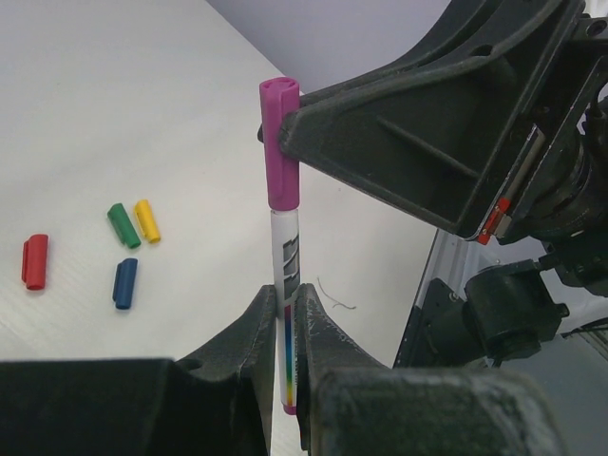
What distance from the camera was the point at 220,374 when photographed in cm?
7.1

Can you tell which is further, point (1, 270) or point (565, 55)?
point (1, 270)

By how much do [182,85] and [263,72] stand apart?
165 mm

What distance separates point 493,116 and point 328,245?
0.324 m

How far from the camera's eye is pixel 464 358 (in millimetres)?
417

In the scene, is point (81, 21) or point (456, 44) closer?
point (456, 44)

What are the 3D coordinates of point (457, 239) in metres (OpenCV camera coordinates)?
(0.260, 0.015, 0.646)

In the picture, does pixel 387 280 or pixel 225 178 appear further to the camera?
pixel 387 280

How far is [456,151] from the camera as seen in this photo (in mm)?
143

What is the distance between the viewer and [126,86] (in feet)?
1.345

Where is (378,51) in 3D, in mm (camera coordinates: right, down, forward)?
(110, -283, 579)

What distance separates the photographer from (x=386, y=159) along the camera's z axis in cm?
13.2

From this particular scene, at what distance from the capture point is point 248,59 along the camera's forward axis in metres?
0.582

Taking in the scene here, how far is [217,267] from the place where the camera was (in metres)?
0.352

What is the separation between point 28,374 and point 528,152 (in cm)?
16.1

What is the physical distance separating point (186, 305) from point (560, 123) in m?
0.287

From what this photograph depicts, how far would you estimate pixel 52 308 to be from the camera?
25.9 cm

